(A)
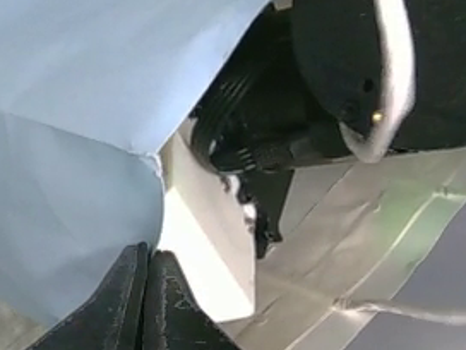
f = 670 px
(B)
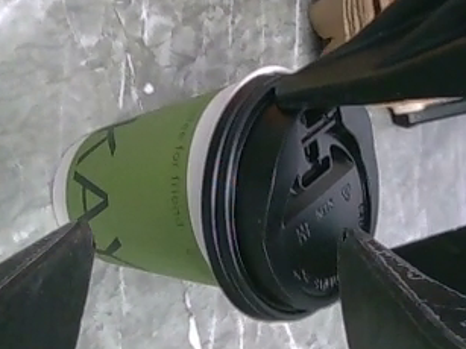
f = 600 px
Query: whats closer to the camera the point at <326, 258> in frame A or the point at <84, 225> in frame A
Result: point at <84, 225> in frame A
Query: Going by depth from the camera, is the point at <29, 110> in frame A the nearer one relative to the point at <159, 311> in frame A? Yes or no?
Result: no
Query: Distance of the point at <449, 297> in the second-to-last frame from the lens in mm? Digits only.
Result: 763
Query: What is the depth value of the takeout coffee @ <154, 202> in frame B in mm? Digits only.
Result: 216
